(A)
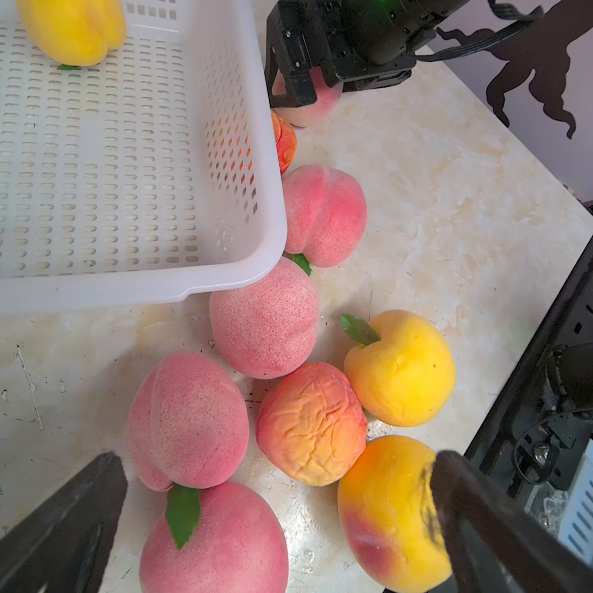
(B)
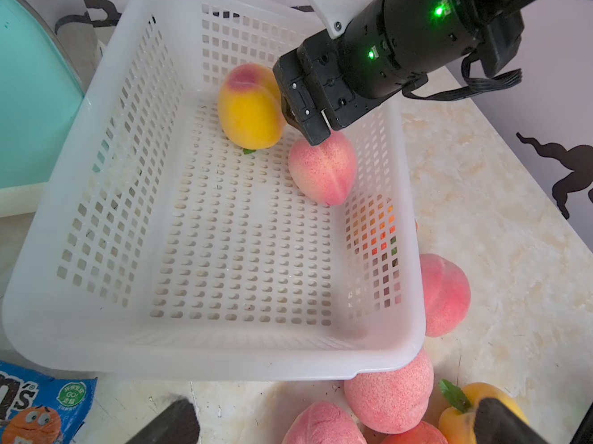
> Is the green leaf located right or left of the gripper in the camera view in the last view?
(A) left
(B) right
(B) right
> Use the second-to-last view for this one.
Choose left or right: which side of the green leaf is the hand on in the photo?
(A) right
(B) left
(A) right
